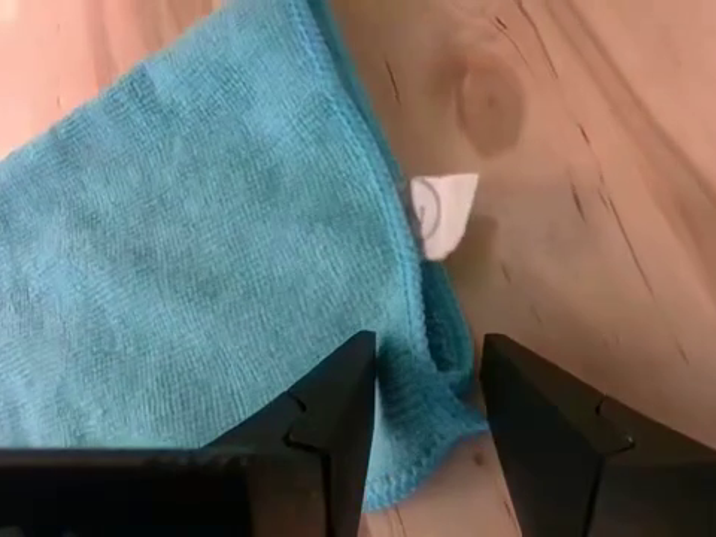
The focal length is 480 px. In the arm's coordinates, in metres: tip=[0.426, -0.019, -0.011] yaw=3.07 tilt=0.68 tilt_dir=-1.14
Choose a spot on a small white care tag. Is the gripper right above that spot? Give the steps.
Small white care tag: pixel (443, 214)
Going straight down, the gripper lands at: (439, 357)
Offset right in the picture ≈ 0.003 m
Offset up in the picture ≈ 0.032 m
Picture right, in the arm's axes = (cos(yaw), sin(yaw)) = (cos(3.07), sin(3.07)) = (-0.997, 0.072)
Picture up, in the arm's axes = (-sin(yaw), cos(yaw)) = (-0.072, -0.997)
Move = offset right * picture right + offset up * picture up = 0.003 * (-0.997, 0.072) + 0.032 * (-0.072, -0.997) = (-0.005, -0.032) m
New position = tip + move = (0.426, -0.019) + (-0.005, -0.032) = (0.421, -0.051) m
Distance to move = sqrt((-0.005)^2 + (-0.032)^2) = 0.032 m
Lined up (within 0.02 m)? 0.032 >= 0.02, so no
